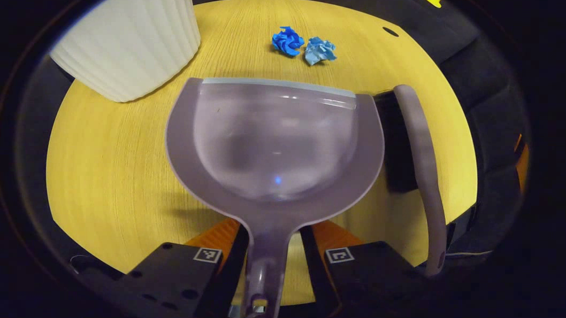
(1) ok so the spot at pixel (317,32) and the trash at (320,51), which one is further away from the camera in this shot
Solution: the spot at pixel (317,32)
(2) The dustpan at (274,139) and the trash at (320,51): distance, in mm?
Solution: about 139 mm
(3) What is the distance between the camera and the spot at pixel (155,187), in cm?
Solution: about 13.6 cm
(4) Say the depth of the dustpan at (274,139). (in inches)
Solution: about 6.0 in
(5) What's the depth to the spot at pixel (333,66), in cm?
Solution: about 19.0 cm
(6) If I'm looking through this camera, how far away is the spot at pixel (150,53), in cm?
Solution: about 10.4 cm
